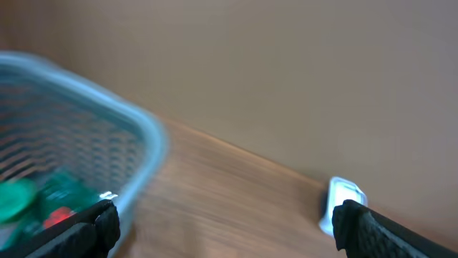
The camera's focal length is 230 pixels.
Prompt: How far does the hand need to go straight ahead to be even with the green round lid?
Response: 20.6cm

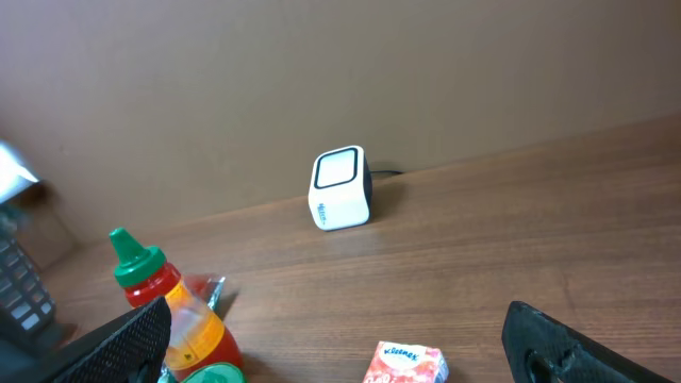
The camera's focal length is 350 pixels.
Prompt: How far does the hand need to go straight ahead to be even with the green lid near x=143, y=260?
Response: 16.3cm

